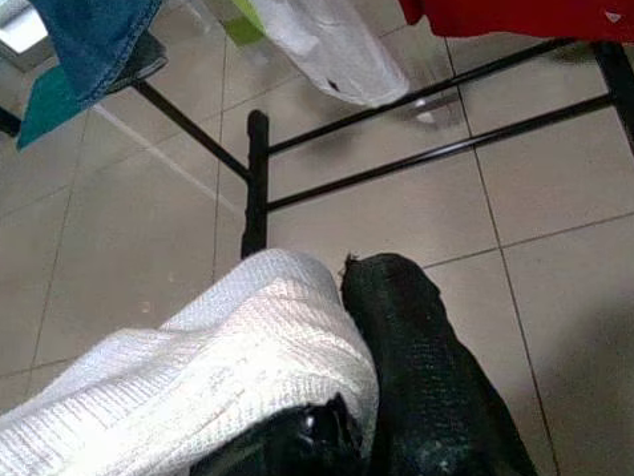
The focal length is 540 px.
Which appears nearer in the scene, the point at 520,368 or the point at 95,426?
the point at 95,426

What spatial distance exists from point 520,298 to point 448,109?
366 mm

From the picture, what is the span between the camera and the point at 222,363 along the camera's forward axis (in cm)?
6.1

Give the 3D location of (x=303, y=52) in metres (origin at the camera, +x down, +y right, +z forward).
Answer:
(-0.246, -0.017, 0.701)

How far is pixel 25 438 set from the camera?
2.42 inches

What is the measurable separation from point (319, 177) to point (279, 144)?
16.6 centimetres

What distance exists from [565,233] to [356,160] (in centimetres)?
39.0

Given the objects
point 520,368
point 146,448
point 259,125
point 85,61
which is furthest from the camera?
point 259,125

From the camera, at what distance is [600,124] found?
32.42 inches

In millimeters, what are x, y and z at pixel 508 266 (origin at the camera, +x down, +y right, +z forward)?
(42, 286, 809)

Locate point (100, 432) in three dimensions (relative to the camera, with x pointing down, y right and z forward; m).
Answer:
(0.022, -0.025, 0.061)

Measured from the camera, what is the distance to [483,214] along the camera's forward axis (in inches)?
33.56

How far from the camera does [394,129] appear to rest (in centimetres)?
99.7

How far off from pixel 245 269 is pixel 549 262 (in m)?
0.774

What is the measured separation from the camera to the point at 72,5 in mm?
535

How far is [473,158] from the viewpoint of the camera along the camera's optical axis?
35.20 inches

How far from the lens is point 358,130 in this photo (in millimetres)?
1045

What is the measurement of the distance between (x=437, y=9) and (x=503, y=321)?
469 mm

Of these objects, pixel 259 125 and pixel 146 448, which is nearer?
pixel 146 448

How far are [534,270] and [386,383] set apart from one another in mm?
790

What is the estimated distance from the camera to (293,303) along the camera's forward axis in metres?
0.065

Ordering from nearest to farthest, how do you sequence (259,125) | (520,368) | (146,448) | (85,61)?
(146,448), (85,61), (520,368), (259,125)

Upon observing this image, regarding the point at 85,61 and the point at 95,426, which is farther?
the point at 85,61
